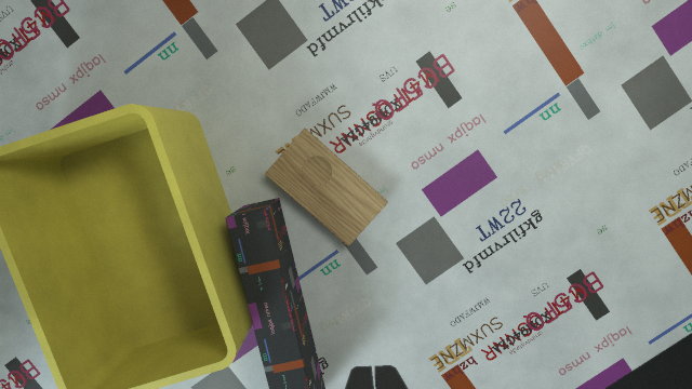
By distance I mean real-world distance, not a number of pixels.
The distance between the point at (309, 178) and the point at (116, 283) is 18.0 cm.
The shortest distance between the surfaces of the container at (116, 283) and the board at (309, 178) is 3.8 cm.
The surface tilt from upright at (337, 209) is 90 degrees.
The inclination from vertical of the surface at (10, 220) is 0 degrees.
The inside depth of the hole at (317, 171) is 0.3 cm.
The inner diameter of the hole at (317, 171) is 2.3 cm.
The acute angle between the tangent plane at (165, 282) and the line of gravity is 90 degrees.
